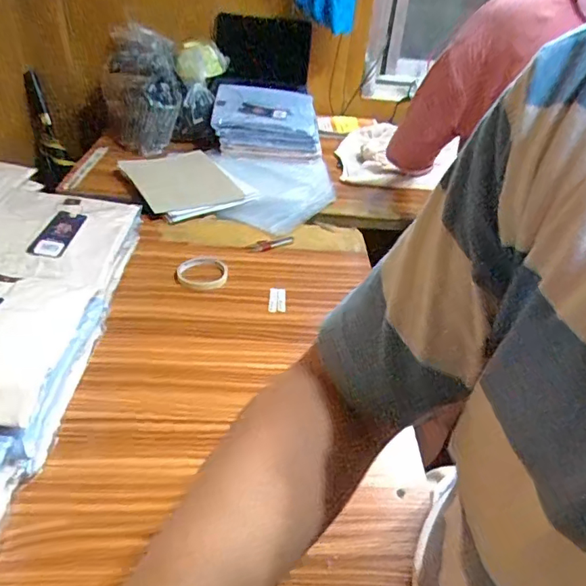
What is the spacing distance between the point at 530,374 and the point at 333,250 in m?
0.801

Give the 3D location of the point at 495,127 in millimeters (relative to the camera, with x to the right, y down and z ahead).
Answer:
(104, -85, 265)

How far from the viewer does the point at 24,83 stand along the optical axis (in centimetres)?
116.8

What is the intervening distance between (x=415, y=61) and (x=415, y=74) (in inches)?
1.72

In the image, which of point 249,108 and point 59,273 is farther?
point 249,108

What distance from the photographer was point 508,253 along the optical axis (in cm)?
25.8

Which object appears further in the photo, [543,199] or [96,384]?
[96,384]

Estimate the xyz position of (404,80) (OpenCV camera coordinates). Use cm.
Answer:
(36.0, -68.5, 165.9)

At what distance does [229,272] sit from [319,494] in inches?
24.13

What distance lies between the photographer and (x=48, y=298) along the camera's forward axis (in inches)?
26.40

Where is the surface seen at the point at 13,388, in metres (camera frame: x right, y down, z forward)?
(-0.292, 0.100, 0.540)

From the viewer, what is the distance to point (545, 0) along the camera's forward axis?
82.6 cm

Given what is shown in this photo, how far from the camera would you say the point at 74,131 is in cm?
141.5

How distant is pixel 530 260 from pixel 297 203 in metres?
0.885

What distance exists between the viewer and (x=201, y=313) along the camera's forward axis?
81.5 centimetres

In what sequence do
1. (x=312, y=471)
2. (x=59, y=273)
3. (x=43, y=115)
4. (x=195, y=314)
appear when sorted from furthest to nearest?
1. (x=43, y=115)
2. (x=195, y=314)
3. (x=59, y=273)
4. (x=312, y=471)

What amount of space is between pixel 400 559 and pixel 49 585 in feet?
1.122

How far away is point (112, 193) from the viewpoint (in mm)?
1119

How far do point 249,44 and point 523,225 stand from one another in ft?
4.499

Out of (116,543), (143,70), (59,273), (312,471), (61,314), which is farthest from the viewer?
(143,70)

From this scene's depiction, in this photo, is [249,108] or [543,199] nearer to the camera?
[543,199]

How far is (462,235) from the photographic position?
0.903 ft

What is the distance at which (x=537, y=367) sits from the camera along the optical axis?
0.236 m
